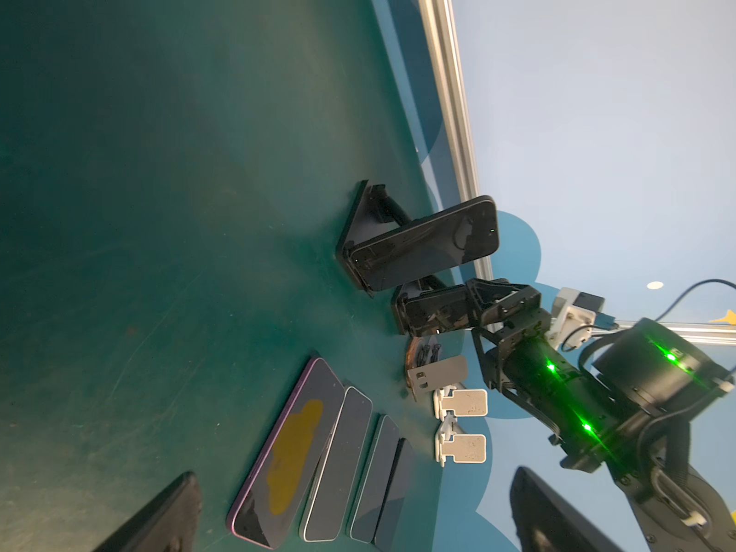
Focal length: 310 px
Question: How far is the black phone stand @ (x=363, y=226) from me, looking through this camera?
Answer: 36 centimeters

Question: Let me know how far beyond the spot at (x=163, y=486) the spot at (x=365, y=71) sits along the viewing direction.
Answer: 21 centimeters

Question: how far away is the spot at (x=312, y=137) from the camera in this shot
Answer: 29 centimeters

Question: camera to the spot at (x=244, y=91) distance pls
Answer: 23 centimeters

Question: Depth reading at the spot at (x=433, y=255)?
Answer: 32 centimeters

